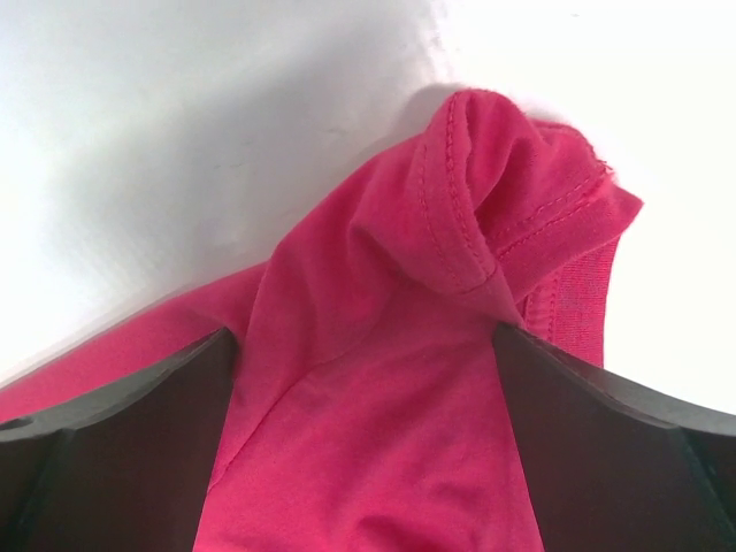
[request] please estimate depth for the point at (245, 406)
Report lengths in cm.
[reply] 14.5 centimetres
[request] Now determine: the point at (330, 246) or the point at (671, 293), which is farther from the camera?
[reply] the point at (671, 293)
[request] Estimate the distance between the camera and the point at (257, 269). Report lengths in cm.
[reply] 13.9 centimetres
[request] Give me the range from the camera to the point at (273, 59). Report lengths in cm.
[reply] 12.4 centimetres
